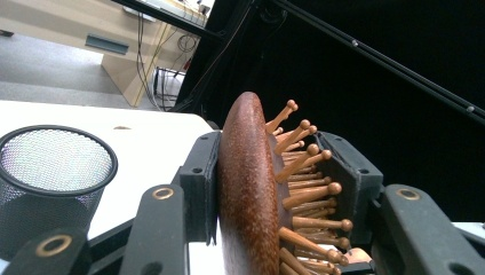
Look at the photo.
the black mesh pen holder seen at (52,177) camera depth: 228 millimeters
